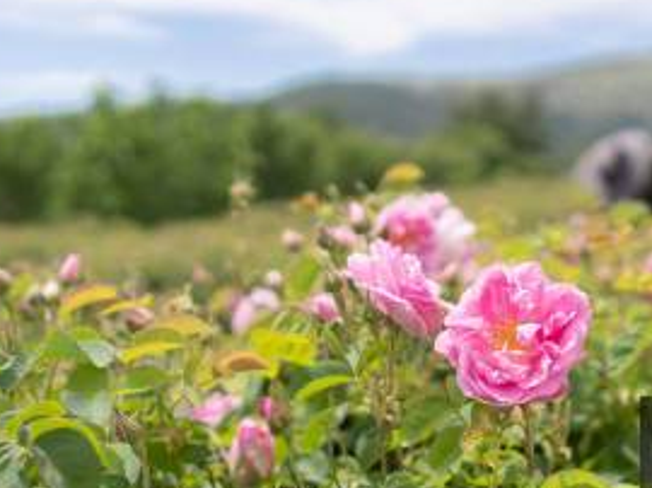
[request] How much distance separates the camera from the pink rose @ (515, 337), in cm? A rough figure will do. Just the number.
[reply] 69
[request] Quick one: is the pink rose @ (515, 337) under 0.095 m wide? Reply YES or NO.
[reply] YES
